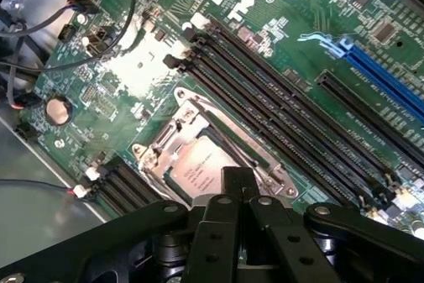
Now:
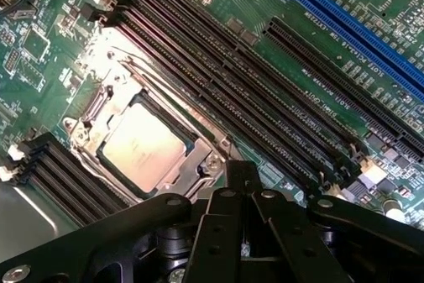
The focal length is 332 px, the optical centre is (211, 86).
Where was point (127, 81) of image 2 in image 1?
[195, 117]
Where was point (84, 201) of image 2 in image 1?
hidden
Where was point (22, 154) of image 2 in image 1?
[98, 175]
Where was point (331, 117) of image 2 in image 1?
[369, 151]
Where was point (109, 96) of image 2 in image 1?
[178, 128]
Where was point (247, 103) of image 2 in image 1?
[299, 138]
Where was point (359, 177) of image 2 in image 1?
[393, 201]
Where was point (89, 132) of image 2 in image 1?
[158, 157]
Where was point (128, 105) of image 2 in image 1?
[196, 136]
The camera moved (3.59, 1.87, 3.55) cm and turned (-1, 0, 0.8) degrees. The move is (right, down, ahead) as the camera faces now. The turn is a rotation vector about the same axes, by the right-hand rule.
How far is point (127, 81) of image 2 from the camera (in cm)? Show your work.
Same point in image 1: (195, 117)
Lens distortion: small
With the camera's turn undone = (195, 117) rotated by (1, 0, -0.8) degrees = (195, 111)
Parallax in x = 195 − 127 = 68 px
Pixels from centre = 195 − 211 = -16 px
Depth = (focal length × move right − pixels from centre × move ahead) / parallax = (332 × 3.59 − (-16) × 3.55) / 68 = (1191.88 − (-56.8)) / 68 = 1248.68 / 68 = 18.4 cm
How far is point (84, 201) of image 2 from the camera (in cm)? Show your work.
Same point in image 1: hidden, so can't triangulate
Depth by eye ≈ 21.2 cm
